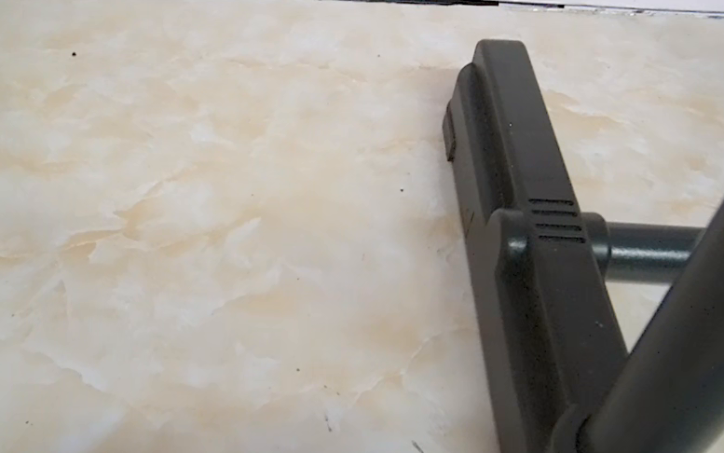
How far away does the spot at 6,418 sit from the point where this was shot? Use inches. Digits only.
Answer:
7.1
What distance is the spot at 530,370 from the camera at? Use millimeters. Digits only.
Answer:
191
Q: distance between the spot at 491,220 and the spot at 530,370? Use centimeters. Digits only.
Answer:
5.2
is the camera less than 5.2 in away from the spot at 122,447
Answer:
No
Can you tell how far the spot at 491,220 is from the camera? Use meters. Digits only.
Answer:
0.221
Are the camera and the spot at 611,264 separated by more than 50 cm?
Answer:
No
